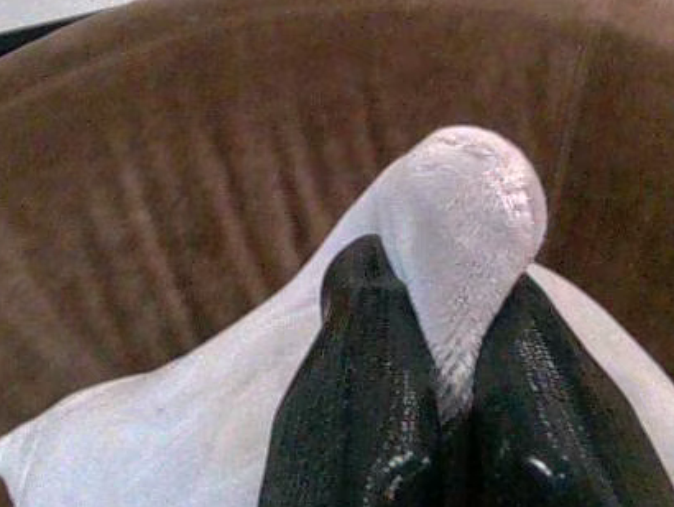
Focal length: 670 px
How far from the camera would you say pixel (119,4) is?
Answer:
47.5 cm
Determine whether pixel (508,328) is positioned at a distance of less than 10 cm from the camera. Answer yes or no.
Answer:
yes
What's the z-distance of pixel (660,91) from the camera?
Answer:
32.9 cm
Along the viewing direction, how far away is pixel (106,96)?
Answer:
46.0 cm
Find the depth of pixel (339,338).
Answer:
6.8 cm
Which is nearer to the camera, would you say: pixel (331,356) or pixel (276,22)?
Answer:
pixel (331,356)
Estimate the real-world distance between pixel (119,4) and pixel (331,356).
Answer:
47.6 cm
